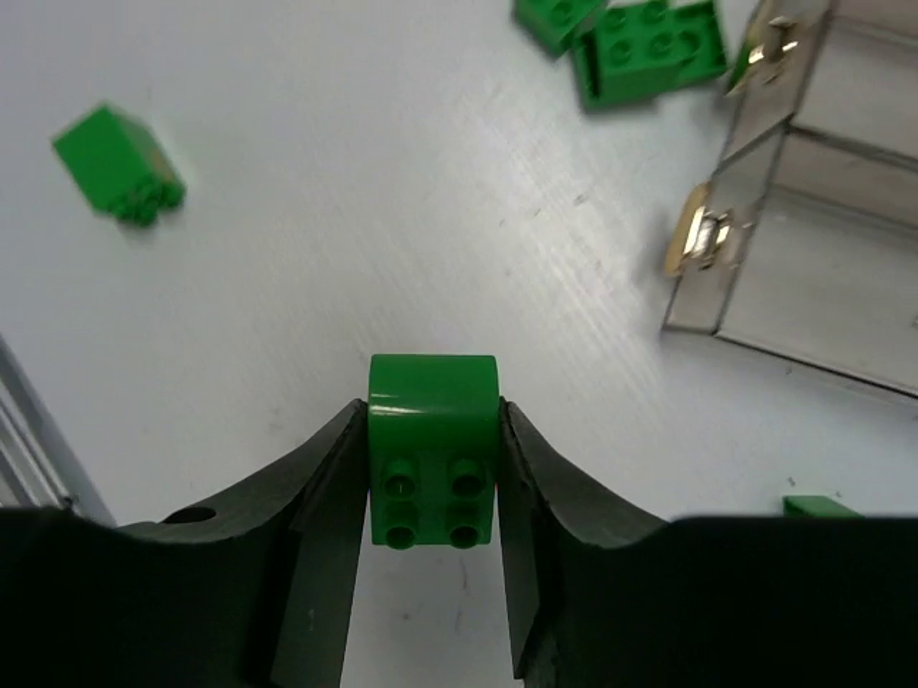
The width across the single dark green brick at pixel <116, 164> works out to 1.7 inches.
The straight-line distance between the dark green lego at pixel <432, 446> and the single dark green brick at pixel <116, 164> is 8.4 inches.
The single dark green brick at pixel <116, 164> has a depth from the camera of 9.7 inches.
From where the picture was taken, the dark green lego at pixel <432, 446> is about 5.2 inches away.
